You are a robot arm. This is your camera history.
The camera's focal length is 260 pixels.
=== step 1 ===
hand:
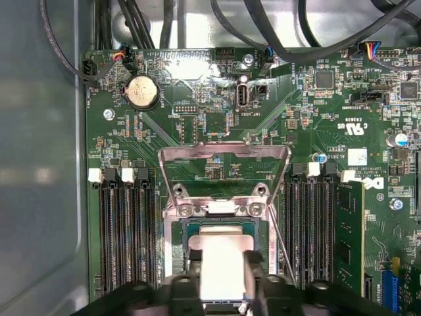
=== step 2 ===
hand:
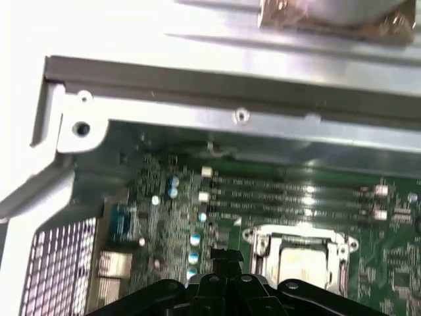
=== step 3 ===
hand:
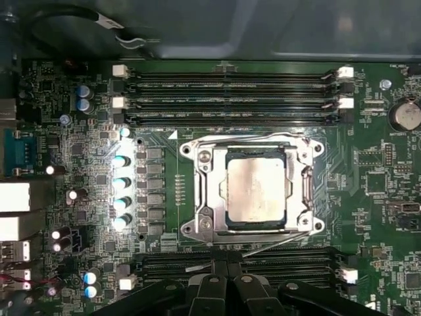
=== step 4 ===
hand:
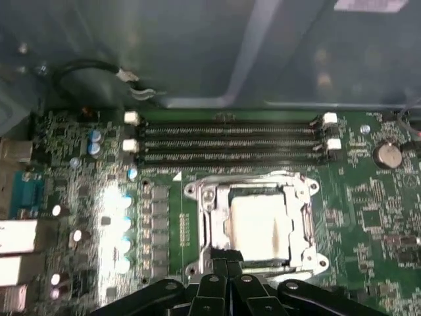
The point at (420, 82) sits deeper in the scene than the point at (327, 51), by 3.9 cm.
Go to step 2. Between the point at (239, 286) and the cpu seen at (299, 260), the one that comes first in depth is the point at (239, 286).
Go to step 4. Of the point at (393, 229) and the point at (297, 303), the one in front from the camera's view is the point at (297, 303).
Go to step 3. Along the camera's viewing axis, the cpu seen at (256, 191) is 18.0 cm out.
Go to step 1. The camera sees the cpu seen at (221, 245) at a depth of 17.0 cm.
